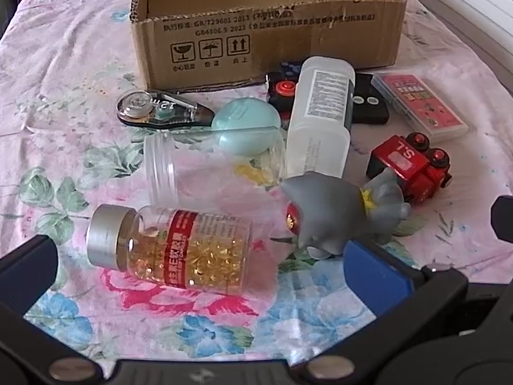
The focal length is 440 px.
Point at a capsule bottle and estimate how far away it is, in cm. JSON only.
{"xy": [177, 247], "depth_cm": 23.4}
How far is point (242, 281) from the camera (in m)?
0.236
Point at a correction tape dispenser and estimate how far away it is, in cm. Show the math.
Position in the image: (157, 107)
Opposite edges: (117, 110), (212, 110)
Span in pixels = 212 − 117 = 95 px
Actual span ≈ 8.3 cm
Depth = focal length × actual span ÷ span in pixels = 440 × 8.3 ÷ 95 = 38.4 cm
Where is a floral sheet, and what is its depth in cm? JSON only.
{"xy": [65, 116], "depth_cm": 38.9}
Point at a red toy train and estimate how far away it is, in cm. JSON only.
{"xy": [410, 166], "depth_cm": 28.7}
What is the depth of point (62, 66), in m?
0.452
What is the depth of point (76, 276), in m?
0.267
